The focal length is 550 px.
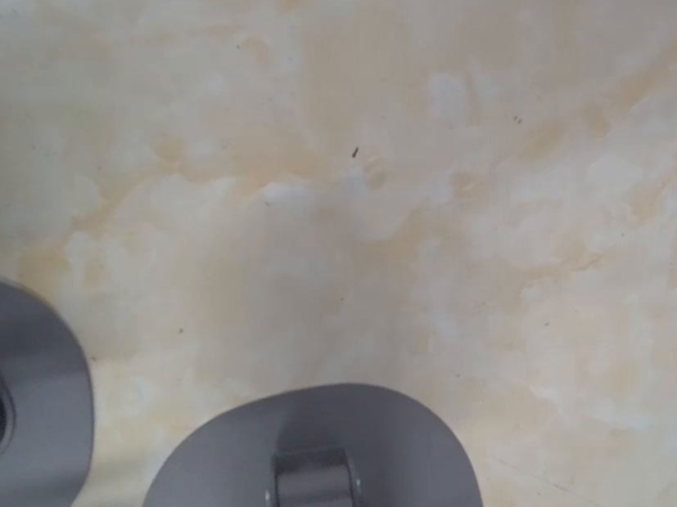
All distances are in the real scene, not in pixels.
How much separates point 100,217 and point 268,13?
77 mm

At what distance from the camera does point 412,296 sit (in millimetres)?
180

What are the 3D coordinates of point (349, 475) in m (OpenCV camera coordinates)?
(0.003, 0.048, 0.124)

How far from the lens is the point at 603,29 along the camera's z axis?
0.175 m

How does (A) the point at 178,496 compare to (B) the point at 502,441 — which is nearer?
(A) the point at 178,496

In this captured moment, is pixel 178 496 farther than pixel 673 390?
No

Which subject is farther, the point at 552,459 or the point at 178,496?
the point at 552,459

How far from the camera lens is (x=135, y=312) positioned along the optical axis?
0.581 feet

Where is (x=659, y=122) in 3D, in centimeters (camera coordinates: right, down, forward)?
(10.6, -4.0, 17.8)

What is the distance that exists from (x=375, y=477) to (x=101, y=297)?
10.2 centimetres

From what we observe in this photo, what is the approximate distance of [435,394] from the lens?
0.601 ft

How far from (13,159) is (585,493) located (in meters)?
0.214

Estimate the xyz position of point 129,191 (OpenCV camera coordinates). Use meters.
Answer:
(-0.063, -0.017, 0.174)

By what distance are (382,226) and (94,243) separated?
9.0 centimetres

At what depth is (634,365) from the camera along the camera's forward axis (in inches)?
7.28

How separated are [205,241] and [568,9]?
133 millimetres

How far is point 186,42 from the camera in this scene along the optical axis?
0.171 meters

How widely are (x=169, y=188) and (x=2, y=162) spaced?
4.8 cm

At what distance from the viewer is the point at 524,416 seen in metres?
0.185

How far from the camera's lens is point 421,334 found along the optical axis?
0.181 m

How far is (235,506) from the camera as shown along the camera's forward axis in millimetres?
130
